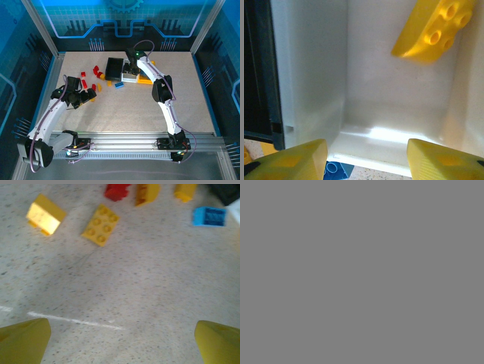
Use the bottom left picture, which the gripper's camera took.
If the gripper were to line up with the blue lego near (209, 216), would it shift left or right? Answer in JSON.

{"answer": "right"}

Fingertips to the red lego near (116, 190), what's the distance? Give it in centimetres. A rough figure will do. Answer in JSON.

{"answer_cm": 16}

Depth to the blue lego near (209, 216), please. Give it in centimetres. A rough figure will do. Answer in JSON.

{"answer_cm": 26}

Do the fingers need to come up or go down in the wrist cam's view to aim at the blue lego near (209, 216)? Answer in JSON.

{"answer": "up"}

